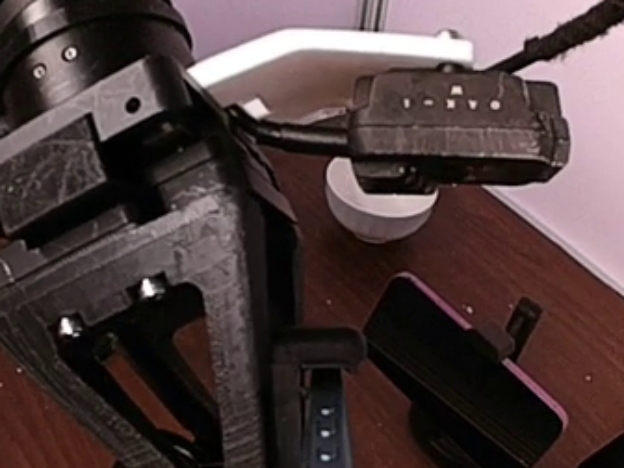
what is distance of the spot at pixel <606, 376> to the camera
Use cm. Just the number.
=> 56.5
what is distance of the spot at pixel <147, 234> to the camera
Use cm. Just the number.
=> 12.4
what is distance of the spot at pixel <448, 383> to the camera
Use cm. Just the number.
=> 38.2
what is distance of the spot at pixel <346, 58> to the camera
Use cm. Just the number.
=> 14.4
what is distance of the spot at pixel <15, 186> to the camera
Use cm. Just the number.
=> 11.7
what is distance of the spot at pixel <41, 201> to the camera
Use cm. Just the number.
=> 11.7
